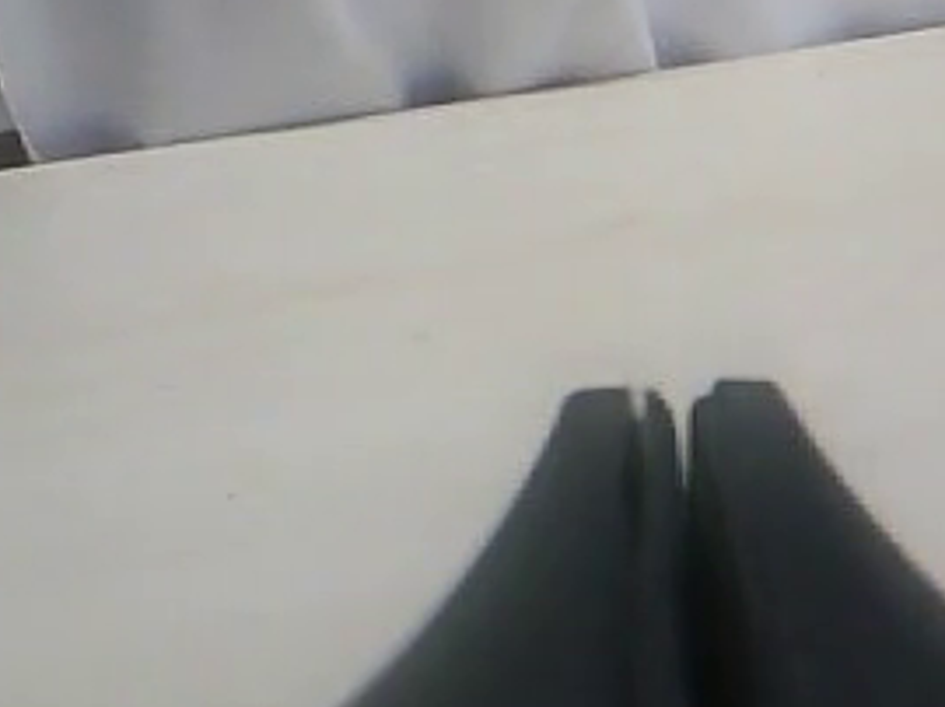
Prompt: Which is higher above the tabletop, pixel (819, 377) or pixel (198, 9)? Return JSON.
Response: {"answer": "pixel (198, 9)"}

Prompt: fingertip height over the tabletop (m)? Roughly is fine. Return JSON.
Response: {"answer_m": 0.20}

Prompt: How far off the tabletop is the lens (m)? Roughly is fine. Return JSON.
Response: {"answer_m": 0.28}

